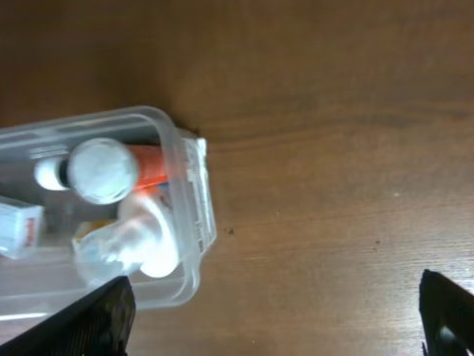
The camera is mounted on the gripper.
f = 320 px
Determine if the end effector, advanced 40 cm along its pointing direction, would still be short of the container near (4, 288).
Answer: nope
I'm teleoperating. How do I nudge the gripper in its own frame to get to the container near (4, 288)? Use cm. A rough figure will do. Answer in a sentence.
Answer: It's 28 cm left, 18 cm down and 19 cm forward in the gripper's frame.
